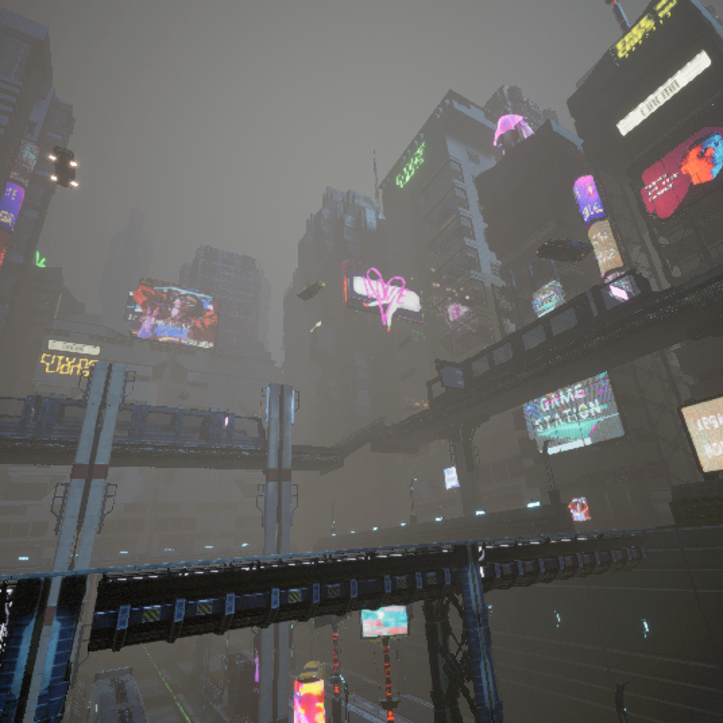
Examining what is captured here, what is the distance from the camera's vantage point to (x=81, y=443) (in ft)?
107

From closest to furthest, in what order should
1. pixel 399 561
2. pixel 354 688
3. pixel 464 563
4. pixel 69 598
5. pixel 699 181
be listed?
pixel 69 598, pixel 399 561, pixel 464 563, pixel 699 181, pixel 354 688

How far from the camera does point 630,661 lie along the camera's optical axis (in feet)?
74.2

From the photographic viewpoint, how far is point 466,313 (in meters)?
62.4

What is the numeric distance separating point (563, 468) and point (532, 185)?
1287 inches

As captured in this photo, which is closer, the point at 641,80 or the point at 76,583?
the point at 76,583

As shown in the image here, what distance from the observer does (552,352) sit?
30.3m

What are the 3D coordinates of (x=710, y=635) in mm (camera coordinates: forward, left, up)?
(19906, -16778, -13178)

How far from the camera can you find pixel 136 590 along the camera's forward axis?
11706mm

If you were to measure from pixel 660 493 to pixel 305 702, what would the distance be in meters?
35.5

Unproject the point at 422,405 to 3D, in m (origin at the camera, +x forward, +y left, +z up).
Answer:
(68.46, -9.99, -7.00)

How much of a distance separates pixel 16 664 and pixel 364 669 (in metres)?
44.1

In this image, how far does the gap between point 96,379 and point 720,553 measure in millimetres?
41310

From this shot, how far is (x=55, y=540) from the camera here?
8265 cm

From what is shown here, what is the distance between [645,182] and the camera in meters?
34.9

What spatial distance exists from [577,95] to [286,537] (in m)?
52.6

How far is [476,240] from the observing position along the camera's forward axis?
66739 millimetres

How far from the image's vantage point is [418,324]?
72.5 metres

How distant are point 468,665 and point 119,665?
71592 mm

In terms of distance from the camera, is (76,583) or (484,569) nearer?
(76,583)

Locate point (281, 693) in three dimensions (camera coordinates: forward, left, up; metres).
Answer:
(32.42, 5.86, -24.73)

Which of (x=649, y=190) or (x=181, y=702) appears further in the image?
(x=181, y=702)

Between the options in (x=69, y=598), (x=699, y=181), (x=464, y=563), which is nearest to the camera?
(x=69, y=598)
